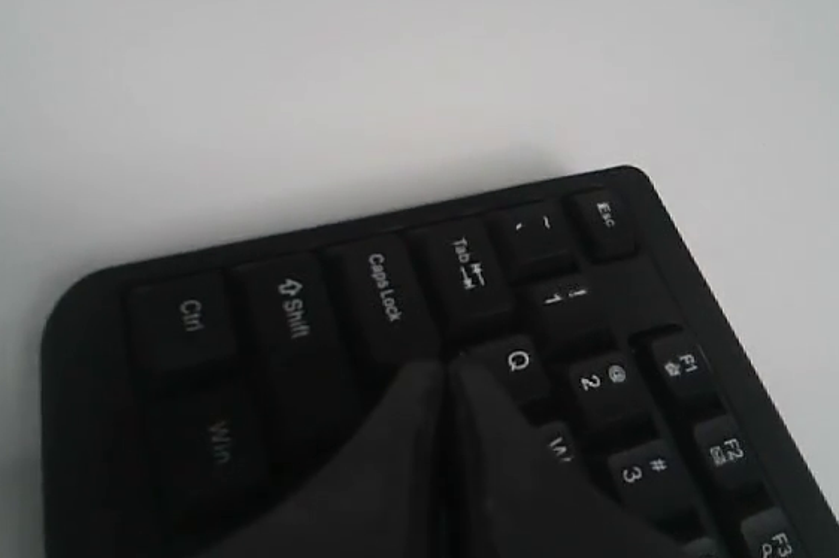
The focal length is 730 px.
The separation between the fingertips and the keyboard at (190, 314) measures five centimetres.
